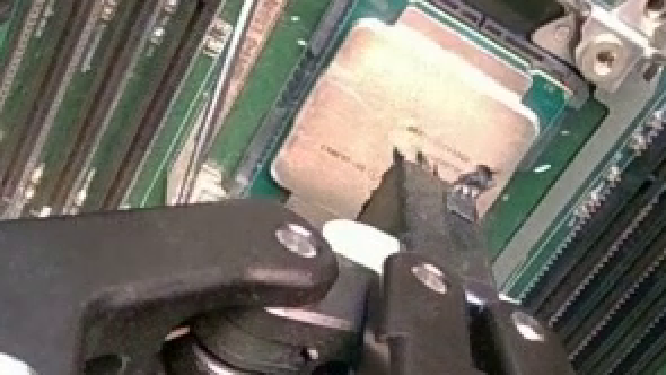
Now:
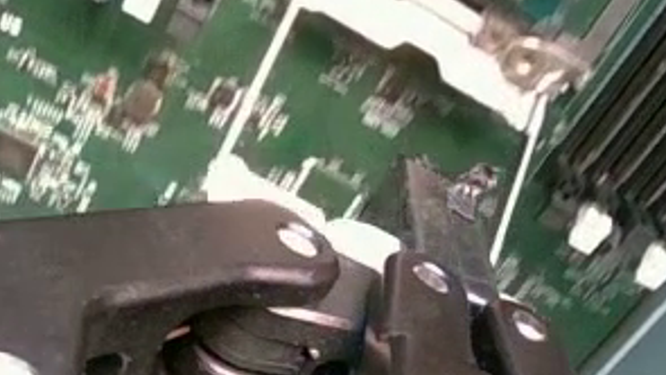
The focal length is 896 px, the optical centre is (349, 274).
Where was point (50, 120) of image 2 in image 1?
out of view
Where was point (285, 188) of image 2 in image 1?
out of view
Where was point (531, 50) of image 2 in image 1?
hidden
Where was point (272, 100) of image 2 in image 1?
hidden
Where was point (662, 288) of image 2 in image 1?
out of view
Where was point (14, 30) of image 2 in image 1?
out of view
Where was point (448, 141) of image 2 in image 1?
out of view
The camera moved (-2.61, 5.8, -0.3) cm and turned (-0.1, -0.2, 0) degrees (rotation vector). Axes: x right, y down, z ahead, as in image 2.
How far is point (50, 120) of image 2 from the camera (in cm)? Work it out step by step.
Match in image 1: out of view, so can't triangulate
Depth: about 22.0 cm
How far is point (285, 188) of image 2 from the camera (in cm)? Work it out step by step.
Match in image 1: out of view, so can't triangulate
Depth: about 22.9 cm
